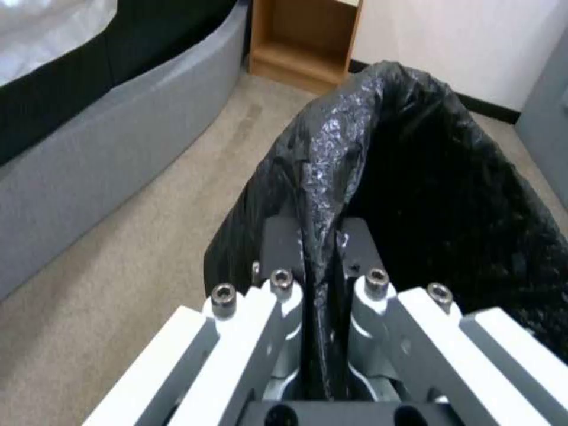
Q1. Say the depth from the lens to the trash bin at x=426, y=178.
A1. 9.0 in

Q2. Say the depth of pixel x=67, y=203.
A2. 20.4 in

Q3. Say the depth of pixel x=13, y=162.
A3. 16.4 in

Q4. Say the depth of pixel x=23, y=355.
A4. 17.0 in

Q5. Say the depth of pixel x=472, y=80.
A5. 52.0 in

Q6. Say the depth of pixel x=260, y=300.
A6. 3.2 in

